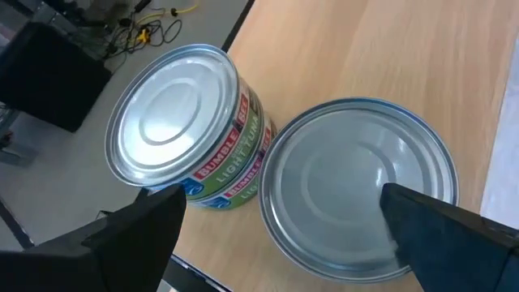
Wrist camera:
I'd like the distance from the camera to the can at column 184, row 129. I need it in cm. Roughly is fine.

About 12 cm from the camera.

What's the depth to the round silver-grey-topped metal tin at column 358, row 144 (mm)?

Close to 113 mm.

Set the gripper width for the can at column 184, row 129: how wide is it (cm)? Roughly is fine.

Just about 7 cm.

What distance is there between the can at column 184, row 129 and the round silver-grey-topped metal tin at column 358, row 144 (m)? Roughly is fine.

Best guess: 0.08 m.

